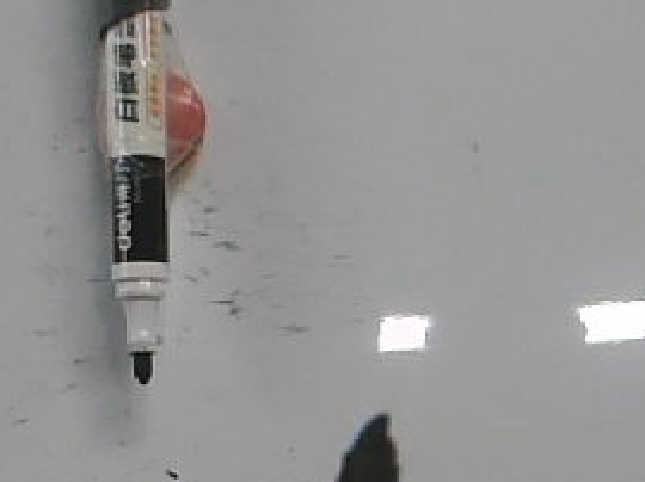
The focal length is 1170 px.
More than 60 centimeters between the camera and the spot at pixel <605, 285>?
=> No
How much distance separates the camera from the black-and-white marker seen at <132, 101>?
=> The black-and-white marker seen at <132, 101> sits about 31 centimeters away.
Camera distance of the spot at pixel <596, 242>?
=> Somewhere near 33 centimeters.
